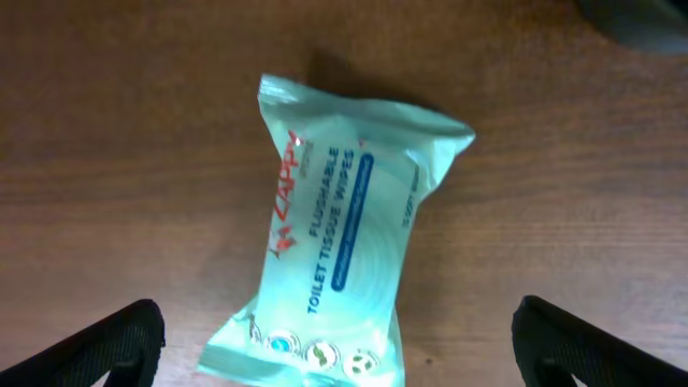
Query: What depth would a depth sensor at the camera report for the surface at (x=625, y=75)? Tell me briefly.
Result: About 13.9 cm from the camera.
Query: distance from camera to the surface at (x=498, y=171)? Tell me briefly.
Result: The surface at (x=498, y=171) sits about 15.0 cm away.
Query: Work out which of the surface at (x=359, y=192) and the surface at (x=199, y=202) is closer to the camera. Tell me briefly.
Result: The surface at (x=359, y=192) is in front.
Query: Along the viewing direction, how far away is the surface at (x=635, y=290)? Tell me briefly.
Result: It's roughly 14.5 cm from the lens.
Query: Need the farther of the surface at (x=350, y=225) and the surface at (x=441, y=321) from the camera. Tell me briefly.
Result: Farther: the surface at (x=441, y=321)
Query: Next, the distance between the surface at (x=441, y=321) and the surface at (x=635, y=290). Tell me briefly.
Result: Just about 8.1 cm.
